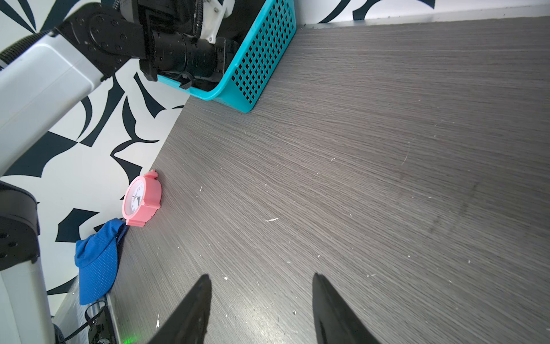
The horizontal offset in the image from the tool tip to the teal basket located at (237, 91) is four centimetres to the left.
To be level with the teal basket, the gripper must still advance thirty centimetres.
The up/down move of the end effector in its own frame that lines it up with the teal basket is six centimetres up.
